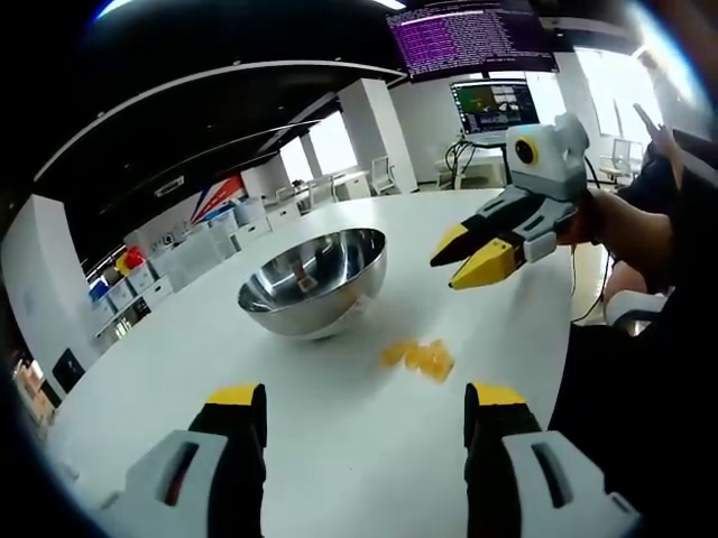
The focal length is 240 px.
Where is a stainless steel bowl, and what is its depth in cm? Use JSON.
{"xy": [312, 288], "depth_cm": 32.7}
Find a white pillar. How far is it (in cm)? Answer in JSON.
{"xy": [373, 123], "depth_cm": 348.8}
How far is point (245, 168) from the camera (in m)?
5.857
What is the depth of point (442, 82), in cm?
307.2
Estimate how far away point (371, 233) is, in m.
0.321
